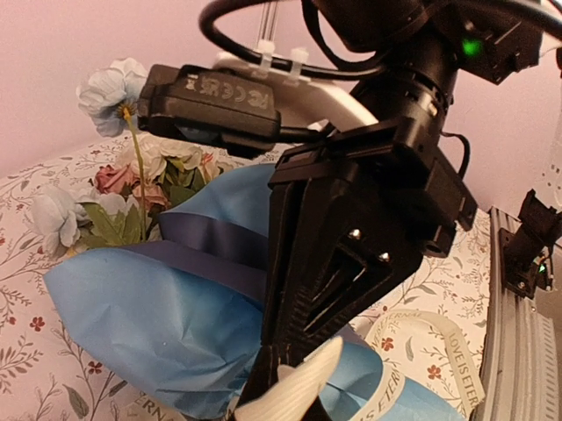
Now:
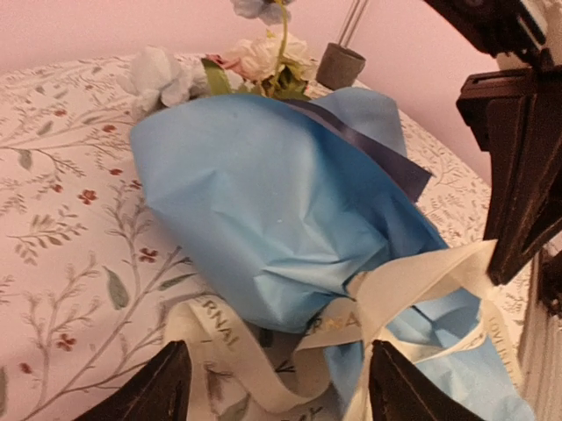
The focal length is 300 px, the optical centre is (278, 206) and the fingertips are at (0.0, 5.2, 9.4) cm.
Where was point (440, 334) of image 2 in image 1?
[349, 400]
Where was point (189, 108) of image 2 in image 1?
[73, 262]
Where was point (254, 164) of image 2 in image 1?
[135, 295]
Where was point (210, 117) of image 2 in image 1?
[89, 266]
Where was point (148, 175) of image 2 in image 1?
[65, 316]
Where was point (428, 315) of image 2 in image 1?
[336, 385]
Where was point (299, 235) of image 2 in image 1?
[183, 352]
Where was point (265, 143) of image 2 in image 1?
[136, 277]
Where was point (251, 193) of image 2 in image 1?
[139, 321]
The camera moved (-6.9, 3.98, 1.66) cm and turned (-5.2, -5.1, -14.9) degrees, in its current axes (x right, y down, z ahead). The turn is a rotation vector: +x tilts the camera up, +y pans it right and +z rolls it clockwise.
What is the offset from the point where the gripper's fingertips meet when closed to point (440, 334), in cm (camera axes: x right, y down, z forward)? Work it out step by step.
Same point in image 1: (349, 400)
Lens distortion: too large to triangulate
Estimated depth: about 14.9 cm
Right of the camera: about 9.6 cm
Down from the camera: about 7.6 cm
From the fingertips = (right, down, depth) - fingertips = (9.6, 7.6, 14.9) - (0.0, 5.2, 9.4) = (9.6, 2.4, 5.5) cm
Would closing now pinch that exact spot? no
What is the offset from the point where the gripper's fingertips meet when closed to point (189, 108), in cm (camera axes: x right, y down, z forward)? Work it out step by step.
Same point in image 1: (73, 262)
Lens distortion: too large to triangulate
Estimated depth: about 14.6 cm
Right of the camera: about -4.7 cm
Down from the camera: about -5.1 cm
From the fingertips = (right, down, depth) - fingertips = (-4.7, -5.1, 14.6) - (0.0, 5.2, 9.4) = (-4.7, -10.3, 5.2) cm
Would closing now pinch that exact spot? no
